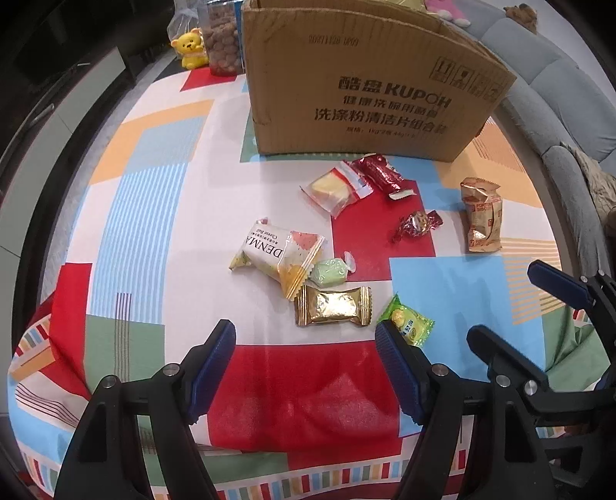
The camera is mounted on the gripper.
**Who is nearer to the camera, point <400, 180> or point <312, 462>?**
point <312, 462>

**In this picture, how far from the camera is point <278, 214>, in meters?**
about 0.202 metres

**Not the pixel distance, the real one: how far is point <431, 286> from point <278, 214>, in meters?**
about 0.149 metres

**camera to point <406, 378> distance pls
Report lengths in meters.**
about 0.075 metres

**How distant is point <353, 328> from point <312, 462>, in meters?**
about 0.118 metres

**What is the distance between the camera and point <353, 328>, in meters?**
about 0.174 metres

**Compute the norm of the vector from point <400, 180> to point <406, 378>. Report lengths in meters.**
about 0.179 metres

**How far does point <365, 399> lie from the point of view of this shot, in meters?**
about 0.156 metres

